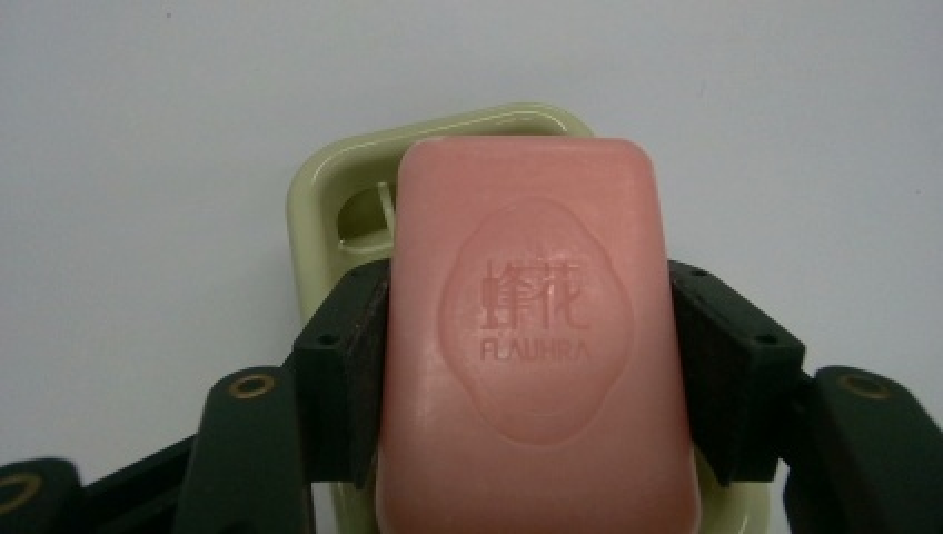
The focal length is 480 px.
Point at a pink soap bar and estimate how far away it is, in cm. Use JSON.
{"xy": [534, 439], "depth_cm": 7.0}
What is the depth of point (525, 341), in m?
0.07
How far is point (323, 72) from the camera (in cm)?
18.5
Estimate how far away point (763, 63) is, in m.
0.19
